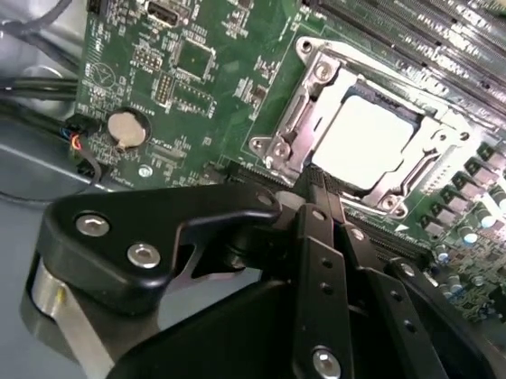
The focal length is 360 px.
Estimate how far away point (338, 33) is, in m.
0.162
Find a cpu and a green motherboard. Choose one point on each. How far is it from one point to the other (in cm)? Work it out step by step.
Cpu: at (363, 141), depth: about 18.3 cm
Green motherboard: at (209, 81), depth: about 17.8 cm
Difference across the image: about 8.3 cm
Depth difference = 18.3 - 17.8 = 0.5 cm
Straight-line distance = sqrt(difference across the image^2 + depth difference^2) = sqrt(8.3^2 + 0.5^2) = 8.3 cm
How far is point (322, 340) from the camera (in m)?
0.067
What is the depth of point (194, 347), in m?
0.063
